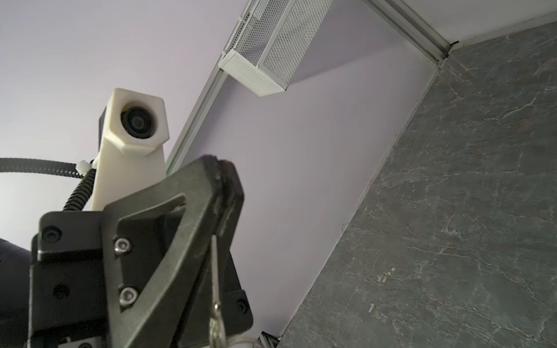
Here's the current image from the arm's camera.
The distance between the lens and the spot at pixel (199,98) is 22.7 inches.
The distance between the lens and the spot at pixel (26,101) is 19.9 inches.
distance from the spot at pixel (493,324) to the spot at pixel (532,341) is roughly 1.4 inches
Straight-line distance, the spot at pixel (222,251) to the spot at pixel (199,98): 20.6 inches.
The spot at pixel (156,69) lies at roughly 22.2 inches from the camera.
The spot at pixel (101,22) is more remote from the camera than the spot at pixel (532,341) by 8.1 inches.
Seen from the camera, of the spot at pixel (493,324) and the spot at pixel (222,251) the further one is the spot at pixel (493,324).
